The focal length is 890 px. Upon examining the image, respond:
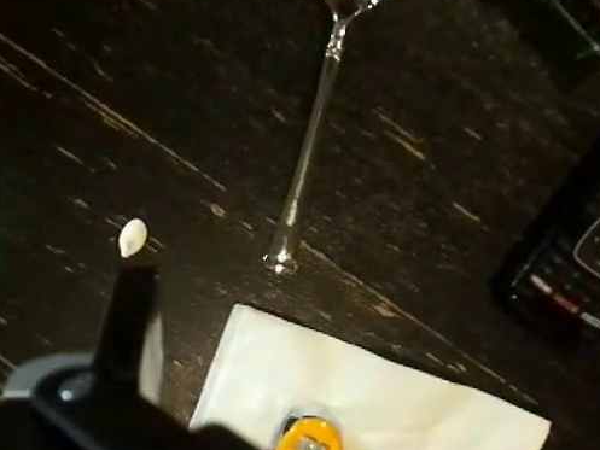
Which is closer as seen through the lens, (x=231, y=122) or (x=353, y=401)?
(x=231, y=122)

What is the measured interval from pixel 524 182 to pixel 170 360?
19.5cm

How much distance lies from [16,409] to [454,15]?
33.8 centimetres

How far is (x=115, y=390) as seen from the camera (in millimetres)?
114

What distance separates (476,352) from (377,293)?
0.189ft

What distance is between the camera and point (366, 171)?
0.43 meters

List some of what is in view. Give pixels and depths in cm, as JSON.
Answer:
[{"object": "lone white seed", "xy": [134, 238], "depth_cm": 43.1}, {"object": "white napkin", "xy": [424, 414], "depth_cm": 45.1}, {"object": "small yellow toy", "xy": [310, 444], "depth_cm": 44.1}]

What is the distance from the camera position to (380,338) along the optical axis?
44.6 centimetres

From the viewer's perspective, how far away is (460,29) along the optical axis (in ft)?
1.36

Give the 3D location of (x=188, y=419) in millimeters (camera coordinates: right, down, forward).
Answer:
(-58, 100, 456)

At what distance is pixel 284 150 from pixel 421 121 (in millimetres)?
66

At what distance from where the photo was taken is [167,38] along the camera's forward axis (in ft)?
1.35

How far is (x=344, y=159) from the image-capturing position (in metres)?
0.43

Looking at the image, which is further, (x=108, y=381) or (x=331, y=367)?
(x=331, y=367)

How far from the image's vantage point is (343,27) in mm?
406

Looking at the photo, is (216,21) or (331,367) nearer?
(216,21)

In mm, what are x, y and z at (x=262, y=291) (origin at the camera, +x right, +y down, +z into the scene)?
(-19, 33, 441)

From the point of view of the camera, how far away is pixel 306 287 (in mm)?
441
